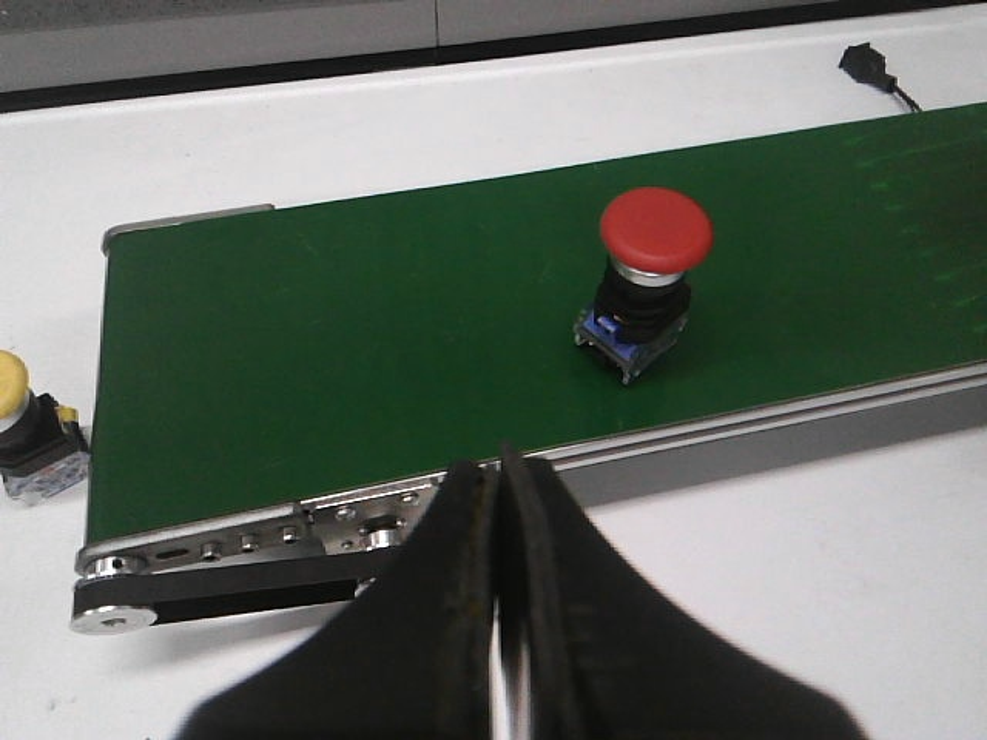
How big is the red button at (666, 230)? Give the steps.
True size ~ 3.6 cm
Endpoints: (602, 230), (711, 230)
Apparent size = 711 - 602 = 109 px
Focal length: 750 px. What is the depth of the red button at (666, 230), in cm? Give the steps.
Depth = focal length * true size / apparent size = 750 * 3.6 / 109 = 24.8 cm
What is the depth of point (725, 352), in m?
0.32
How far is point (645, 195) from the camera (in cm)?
26.0
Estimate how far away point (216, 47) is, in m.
0.50
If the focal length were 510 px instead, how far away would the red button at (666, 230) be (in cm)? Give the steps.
Depth = focal length * true size / apparent size = 510 * 3.6 / 109 = 16.8 cm
